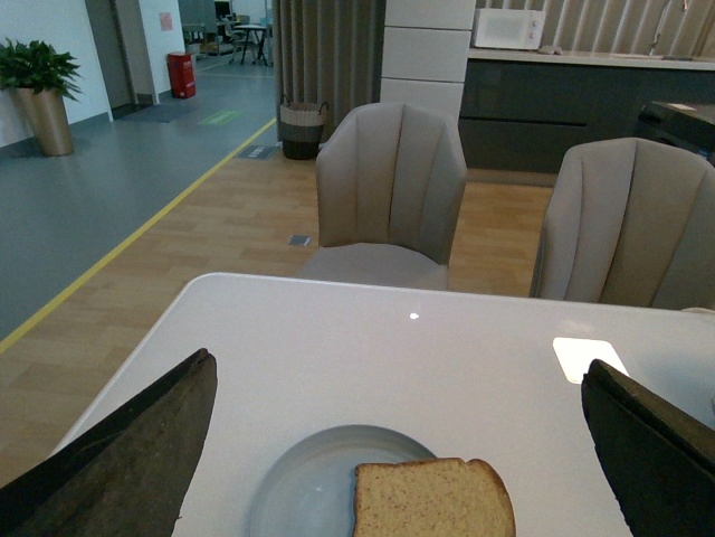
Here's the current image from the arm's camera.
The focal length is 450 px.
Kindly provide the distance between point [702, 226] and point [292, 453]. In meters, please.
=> 1.007 m
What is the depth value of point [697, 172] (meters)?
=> 0.970 m
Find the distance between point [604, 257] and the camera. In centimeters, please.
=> 103.5 cm
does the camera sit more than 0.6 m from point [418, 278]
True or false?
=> true
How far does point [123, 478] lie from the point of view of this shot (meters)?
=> 0.067 m
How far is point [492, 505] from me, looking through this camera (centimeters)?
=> 38.7 cm
